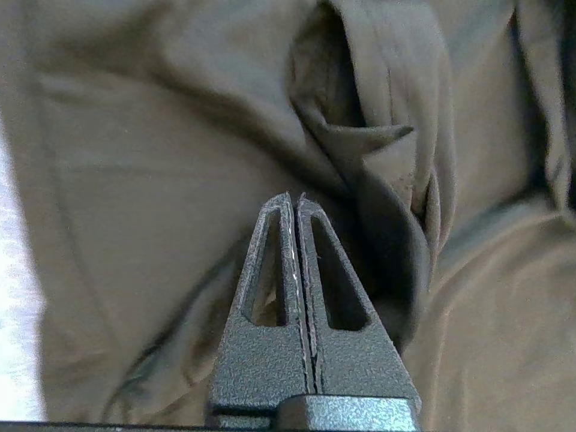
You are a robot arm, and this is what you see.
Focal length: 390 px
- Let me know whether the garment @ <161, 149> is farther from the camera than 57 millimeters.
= Yep
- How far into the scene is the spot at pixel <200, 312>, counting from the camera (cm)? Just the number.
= 14.8
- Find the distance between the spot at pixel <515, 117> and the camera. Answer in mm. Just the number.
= 201
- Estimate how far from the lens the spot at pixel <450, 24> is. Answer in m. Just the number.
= 0.179
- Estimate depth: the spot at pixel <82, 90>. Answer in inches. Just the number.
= 5.1
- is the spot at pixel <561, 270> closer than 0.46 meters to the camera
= Yep
